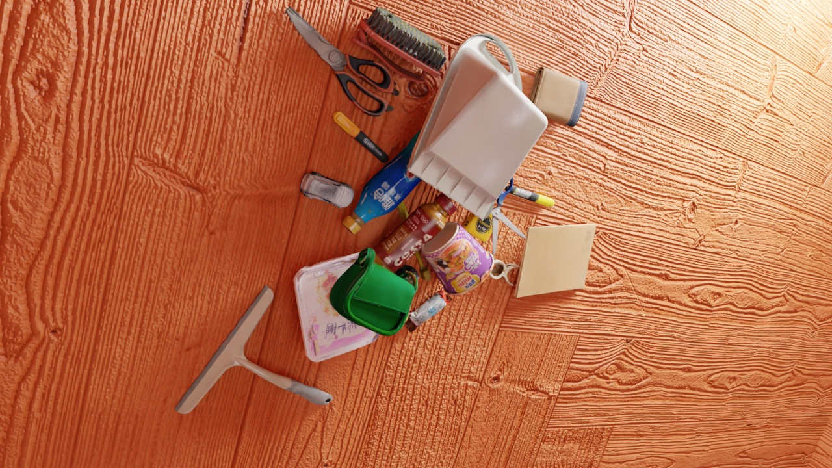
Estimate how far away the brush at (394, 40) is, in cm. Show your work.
Edge pixels: (360, 23), (441, 74)
Physical size parallel to the image plane ≈ 14.8 cm
Apparent size = √((441 − 360)² + (74 − 23)²) = 96 px
Focal length ≈ 600 px
Distance from the camera = focal length × physical size ÷ apparent size = 600 × 14.8 ÷ 96 = 92.5 cm
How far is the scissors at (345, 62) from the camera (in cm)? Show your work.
Edge pixels: (290, 7), (392, 109)
Physical size parallel to the image plane ≈ 22.1 cm
Apparent size = √((392 − 290)² + (109 − 7)²) = 144 px
Distance from the camera = focal length × physical size ÷ apparent size = 600 × 22.1 ÷ 144 = 92.1 cm
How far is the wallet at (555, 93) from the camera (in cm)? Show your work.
Edge pixels: (532, 88), (583, 105)
Physical size parallel to the image plane ≈ 10.1 cm
Apparent size = √((583 − 532)² + (105 − 88)²) = 54 px
Distance from the camera = focal length × physical size ÷ apparent size = 600 × 10.1 ÷ 54 = 112.2 cm
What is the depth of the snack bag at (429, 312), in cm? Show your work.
Edge pixels: (406, 327), (447, 294)
Physical size parallel to the image plane ≈ 10.0 cm
Apparent size = √((447 − 406)² + (327 − 294)²) = 53 px
Distance from the camera = focal length × physical size ÷ apparent size = 600 × 10.0 ÷ 53 = 113.2 cm
